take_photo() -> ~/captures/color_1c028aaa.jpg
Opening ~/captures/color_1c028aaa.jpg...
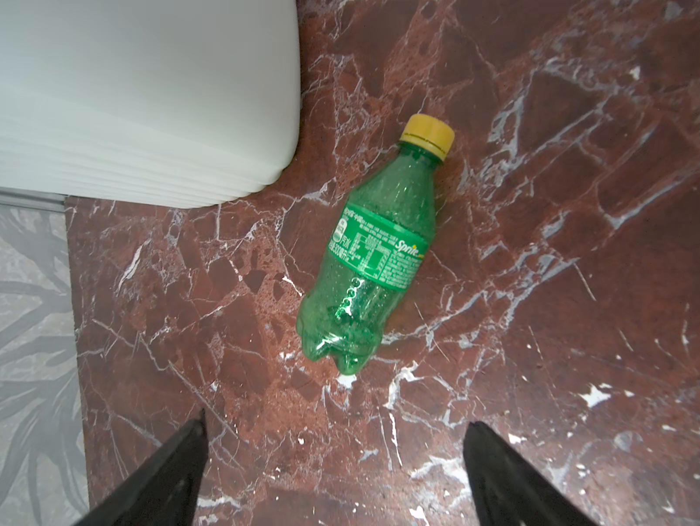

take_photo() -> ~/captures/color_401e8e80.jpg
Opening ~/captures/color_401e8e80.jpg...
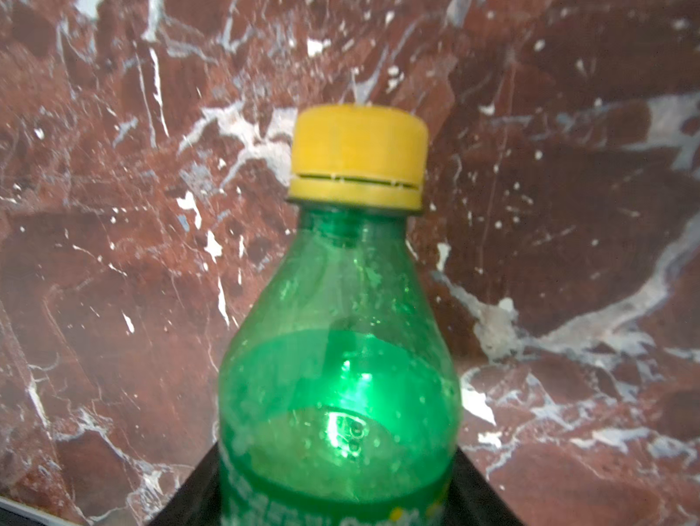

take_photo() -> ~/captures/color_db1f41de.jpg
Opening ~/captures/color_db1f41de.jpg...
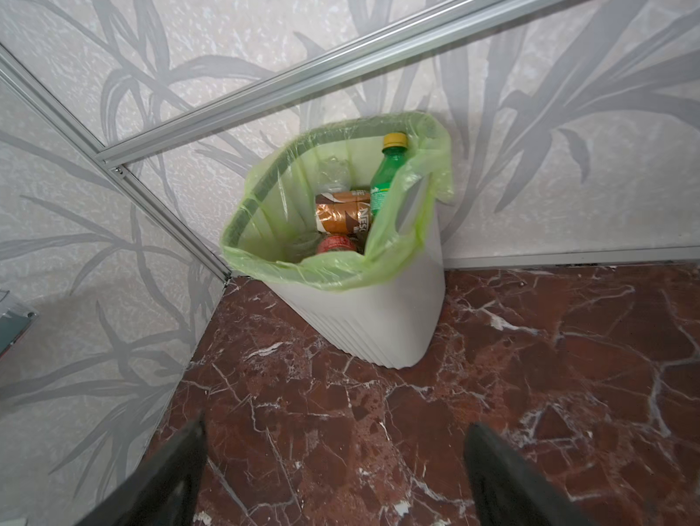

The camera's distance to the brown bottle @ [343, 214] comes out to 40.6 centimeters.
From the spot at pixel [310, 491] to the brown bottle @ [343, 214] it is 39.8 centimeters.
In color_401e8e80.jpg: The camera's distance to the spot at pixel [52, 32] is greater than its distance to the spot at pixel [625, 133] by 4.6 centimeters.
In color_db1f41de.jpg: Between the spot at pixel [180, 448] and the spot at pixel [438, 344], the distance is 48.6 centimeters.
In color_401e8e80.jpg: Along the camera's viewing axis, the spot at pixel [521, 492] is 13.1 centimeters out.
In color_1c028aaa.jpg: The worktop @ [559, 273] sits 18.3 centimeters from the camera.
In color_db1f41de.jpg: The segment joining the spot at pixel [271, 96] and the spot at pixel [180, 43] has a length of 15.0 centimeters.
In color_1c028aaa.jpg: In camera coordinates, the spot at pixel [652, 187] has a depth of 16.6 centimeters.
